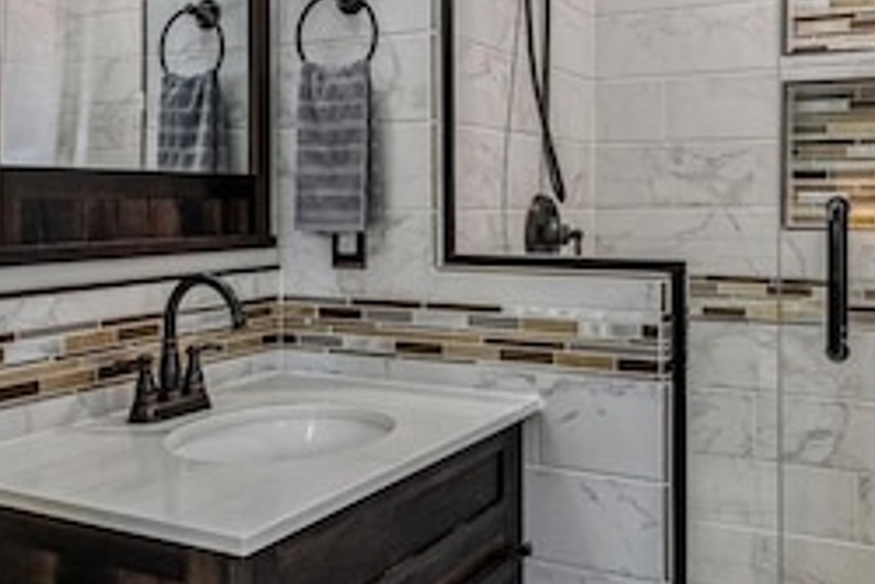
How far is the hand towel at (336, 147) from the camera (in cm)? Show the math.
Opposite edges: (337, 64), (336, 234)
Real span ≈ 32.9 cm
Apparent span = √((337 - 336)² + (234 - 64)²) = 170 px
Focal length ≈ 980 px
Distance from the camera = focal length × real span / apparent span = 980 × 32.9 / 170 = 189.7 cm
